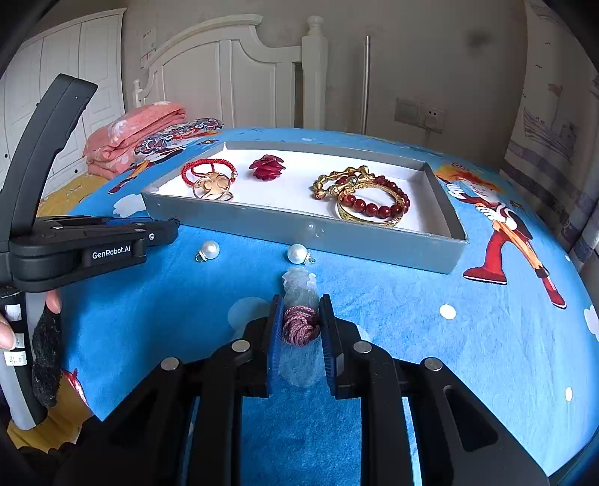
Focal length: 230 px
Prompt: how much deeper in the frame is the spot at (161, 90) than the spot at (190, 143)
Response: 57.7 cm

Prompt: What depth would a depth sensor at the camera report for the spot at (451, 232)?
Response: 15.8 cm

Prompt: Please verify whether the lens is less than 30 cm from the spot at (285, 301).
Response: Yes

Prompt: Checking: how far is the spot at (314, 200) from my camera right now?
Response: 22.5 cm

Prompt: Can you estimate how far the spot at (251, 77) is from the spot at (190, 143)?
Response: 58.3 cm

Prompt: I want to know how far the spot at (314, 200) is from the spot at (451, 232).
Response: 13.2 cm

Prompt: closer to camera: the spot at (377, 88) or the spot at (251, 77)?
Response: The spot at (377, 88)

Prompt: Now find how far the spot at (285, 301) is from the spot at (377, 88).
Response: 81.8 cm

